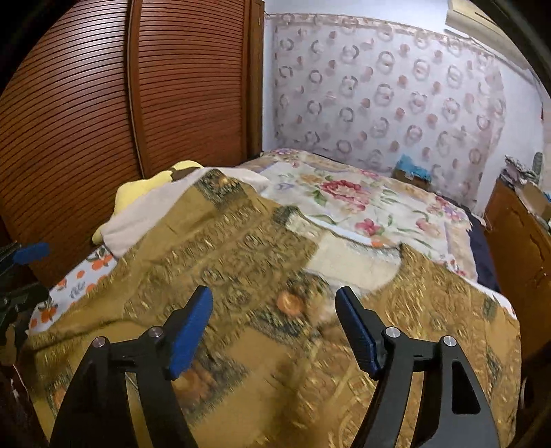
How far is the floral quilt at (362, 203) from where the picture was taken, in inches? 34.4 in
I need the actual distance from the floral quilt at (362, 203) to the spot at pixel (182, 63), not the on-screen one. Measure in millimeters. 1006 mm
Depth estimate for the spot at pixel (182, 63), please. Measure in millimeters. 629 mm
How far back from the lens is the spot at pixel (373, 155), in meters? 1.671 m
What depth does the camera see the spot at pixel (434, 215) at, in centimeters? 84.6 cm
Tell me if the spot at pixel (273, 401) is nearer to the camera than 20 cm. Yes
